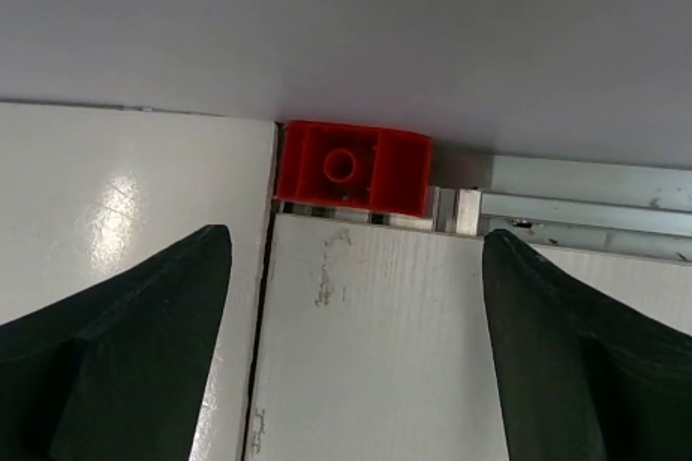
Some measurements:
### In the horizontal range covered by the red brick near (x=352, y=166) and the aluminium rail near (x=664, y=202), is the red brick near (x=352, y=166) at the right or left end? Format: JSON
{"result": "left"}

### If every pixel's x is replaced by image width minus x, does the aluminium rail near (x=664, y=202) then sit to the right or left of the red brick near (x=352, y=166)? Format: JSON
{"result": "left"}

